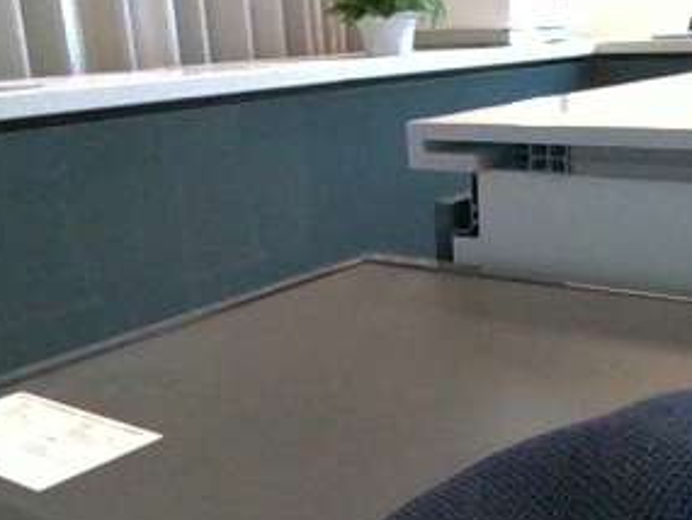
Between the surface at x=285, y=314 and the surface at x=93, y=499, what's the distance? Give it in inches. 12.0 inches
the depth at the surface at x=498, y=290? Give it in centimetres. 74.1 centimetres
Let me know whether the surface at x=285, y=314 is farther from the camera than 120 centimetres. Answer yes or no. no
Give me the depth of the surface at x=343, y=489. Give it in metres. 0.428 metres
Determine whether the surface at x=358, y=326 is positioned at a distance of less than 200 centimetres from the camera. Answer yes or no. yes
